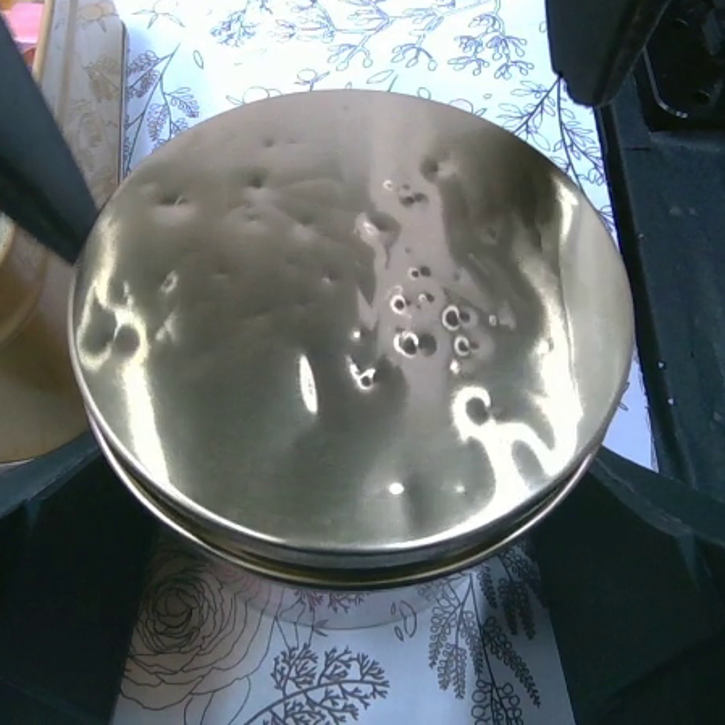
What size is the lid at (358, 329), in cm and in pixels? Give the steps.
Real size ≈ 7.7 cm
Endpoints: (71, 329), (632, 329)
Apparent size = 632 − 71 = 561 px
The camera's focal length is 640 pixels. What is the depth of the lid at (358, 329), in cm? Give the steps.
Depth = focal length × real size / apparent size = 640 × 7.7 / 561 = 8.8 cm
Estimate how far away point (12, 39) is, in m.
0.093
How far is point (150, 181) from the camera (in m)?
0.099
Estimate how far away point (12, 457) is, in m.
0.147
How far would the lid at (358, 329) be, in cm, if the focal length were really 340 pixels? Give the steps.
Depth = focal length × real size / apparent size = 340 × 7.7 / 561 = 4.7 cm
